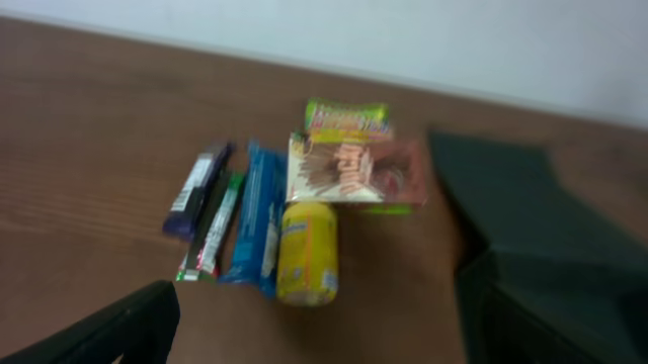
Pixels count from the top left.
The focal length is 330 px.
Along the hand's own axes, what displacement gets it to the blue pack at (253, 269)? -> Left by 7 cm; down by 13 cm; forward by 16 cm.
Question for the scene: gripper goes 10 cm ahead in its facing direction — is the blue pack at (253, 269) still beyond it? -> Yes.
